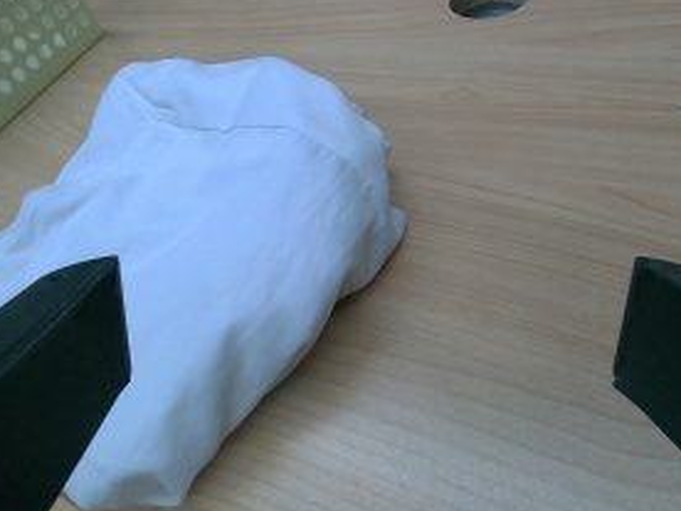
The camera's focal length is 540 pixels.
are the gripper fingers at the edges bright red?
no, they're black

How far back from the lens is point 410,208?
9.8 in.

which is nearer, point 428,282 or point 124,109
Point 428,282.

Along the viewing direction, how far away is the cloth at 208,243?
8.1 in.

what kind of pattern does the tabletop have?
light wood grain

Which object has the greater depth, point 319,504 or point 551,196?
Point 551,196.

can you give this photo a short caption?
crumpled white fabric between gripper fingers on a desk

